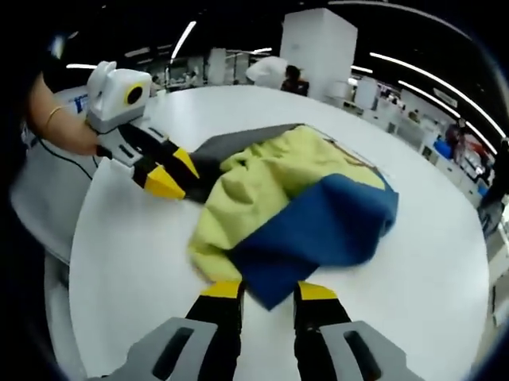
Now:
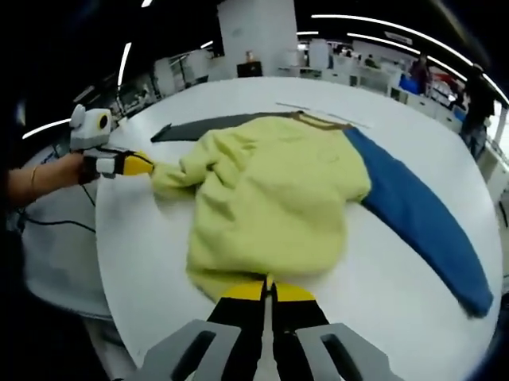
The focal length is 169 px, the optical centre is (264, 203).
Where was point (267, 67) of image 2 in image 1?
[314, 90]
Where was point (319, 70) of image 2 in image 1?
[362, 108]
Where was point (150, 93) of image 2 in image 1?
[199, 76]
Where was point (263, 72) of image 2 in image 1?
[309, 94]
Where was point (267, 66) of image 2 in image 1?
[314, 89]
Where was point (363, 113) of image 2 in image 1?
[390, 162]
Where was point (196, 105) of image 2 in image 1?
[235, 103]
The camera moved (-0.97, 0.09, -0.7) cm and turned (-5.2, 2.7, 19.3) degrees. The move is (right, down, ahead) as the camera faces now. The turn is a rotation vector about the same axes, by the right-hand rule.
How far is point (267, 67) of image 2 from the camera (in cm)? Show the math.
Same point in image 1: (314, 90)
Lens distortion: too large to triangulate
Estimated depth ≈ 207.1 cm
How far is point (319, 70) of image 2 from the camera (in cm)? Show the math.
Same point in image 1: (362, 108)
Lens distortion: too large to triangulate
Estimated depth ≈ 166.7 cm
